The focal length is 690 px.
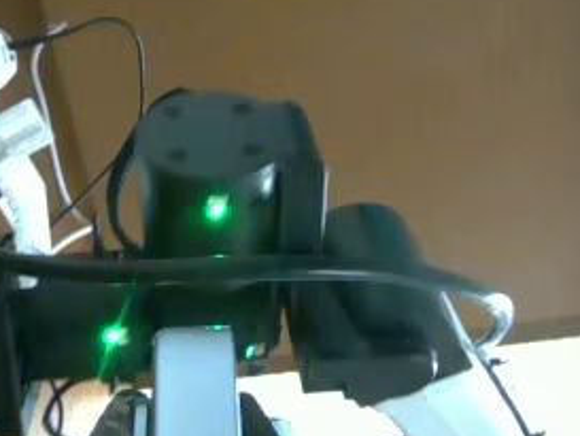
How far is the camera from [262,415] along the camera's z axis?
8.5 cm

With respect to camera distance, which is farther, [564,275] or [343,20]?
[564,275]

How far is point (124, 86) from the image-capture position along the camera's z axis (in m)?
0.940

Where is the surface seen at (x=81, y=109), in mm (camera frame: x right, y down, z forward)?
(-295, -153, 943)

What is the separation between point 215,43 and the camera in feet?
3.069

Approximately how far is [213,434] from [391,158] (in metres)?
0.960

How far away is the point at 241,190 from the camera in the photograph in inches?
9.71

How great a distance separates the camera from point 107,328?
0.283 m

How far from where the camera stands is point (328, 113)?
986mm

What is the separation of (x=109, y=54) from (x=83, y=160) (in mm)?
158

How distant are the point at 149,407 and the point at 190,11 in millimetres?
894

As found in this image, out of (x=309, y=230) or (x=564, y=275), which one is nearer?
(x=309, y=230)

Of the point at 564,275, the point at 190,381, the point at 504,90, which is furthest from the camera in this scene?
the point at 564,275

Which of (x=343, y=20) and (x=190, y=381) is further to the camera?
(x=343, y=20)

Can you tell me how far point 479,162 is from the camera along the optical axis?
1040 mm

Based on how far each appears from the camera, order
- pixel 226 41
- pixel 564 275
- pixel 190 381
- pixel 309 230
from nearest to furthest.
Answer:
pixel 190 381
pixel 309 230
pixel 226 41
pixel 564 275

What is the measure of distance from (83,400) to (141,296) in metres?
0.561

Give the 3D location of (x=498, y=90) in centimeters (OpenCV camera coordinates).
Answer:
(28.6, -17.9, 100.4)

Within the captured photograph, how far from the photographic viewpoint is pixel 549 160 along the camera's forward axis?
1051mm

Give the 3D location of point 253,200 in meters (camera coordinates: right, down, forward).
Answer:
(-0.014, -0.006, 0.253)

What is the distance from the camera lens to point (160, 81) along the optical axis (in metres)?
0.942

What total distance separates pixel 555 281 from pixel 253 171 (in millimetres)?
977

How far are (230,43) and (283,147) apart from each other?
719 millimetres
